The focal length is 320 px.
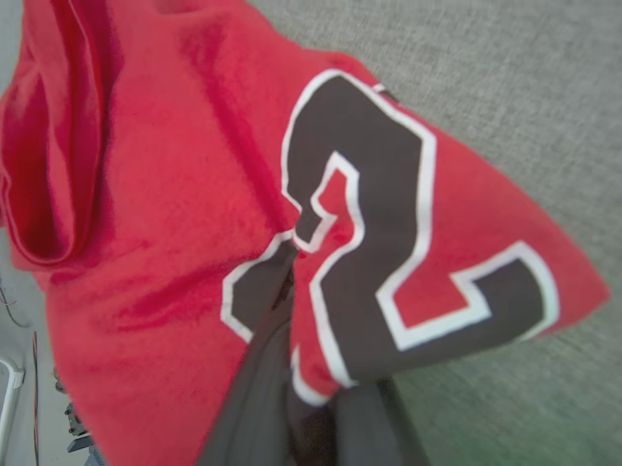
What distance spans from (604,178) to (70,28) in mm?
196

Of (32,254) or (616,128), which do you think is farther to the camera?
(32,254)

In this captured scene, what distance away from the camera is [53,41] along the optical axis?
0.13 metres

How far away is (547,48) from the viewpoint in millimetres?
68

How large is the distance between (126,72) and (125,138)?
1.12 inches

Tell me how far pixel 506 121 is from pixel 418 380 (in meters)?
0.07

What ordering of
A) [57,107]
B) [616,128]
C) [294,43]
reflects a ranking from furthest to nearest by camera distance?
1. [57,107]
2. [294,43]
3. [616,128]

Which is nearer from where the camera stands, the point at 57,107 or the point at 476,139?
the point at 476,139

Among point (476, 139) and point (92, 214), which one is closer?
point (476, 139)

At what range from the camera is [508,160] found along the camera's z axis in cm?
7.0

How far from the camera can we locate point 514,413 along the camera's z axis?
0.236 feet

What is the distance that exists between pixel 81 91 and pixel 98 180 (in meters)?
0.04

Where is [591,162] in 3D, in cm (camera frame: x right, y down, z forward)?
(5.7, -1.4, 6.5)

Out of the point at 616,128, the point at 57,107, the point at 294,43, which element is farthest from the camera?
the point at 57,107

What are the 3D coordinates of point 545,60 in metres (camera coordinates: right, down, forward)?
(0.050, -0.037, 0.068)

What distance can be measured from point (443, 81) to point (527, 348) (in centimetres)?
6.4

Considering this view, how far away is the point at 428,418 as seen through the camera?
8.1cm

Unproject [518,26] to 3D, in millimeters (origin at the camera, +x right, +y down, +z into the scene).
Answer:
(46, -46, 71)

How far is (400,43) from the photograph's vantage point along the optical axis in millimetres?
82

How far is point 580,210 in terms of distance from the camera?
0.07m

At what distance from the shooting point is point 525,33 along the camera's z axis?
70 millimetres

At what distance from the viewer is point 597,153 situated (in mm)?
64
